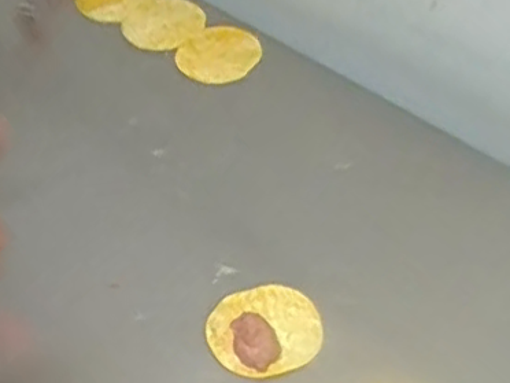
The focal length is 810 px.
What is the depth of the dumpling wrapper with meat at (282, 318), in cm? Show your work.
Edge pixels: (204, 330), (324, 330)
Actual size ≈ 8.9 cm
Apparent size = 324 - 204 = 120 px
Depth = focal length × actual size / apparent size = 810 × 8.9 / 120 = 60.1 cm
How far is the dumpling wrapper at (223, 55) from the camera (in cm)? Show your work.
Edge pixels: (174, 54), (262, 54)
Actual size ≈ 8.8 cm
Apparent size = 262 - 174 = 88 px
Depth = focal length × actual size / apparent size = 810 × 8.8 / 88 = 81.0 cm
